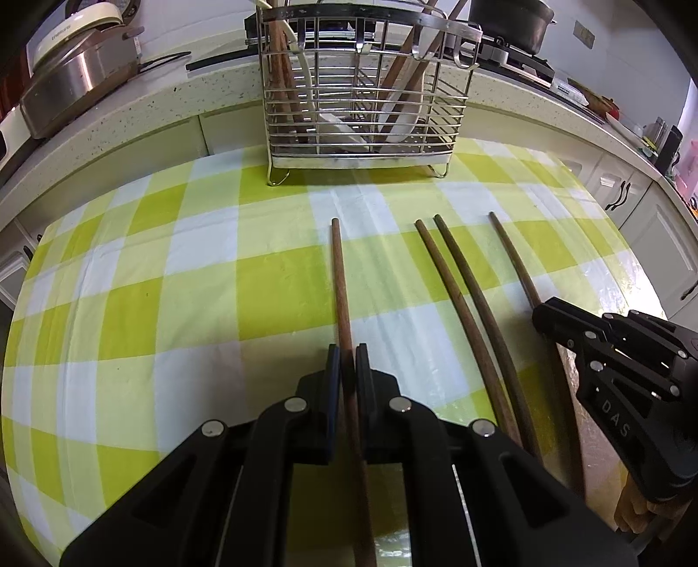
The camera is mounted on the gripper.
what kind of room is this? a kitchen
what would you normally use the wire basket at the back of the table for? it's normally used for holding and draining utensils.
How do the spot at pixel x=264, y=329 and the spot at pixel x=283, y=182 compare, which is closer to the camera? The spot at pixel x=264, y=329.
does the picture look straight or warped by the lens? it looks warped, with straight edges like the counter bending into curves.
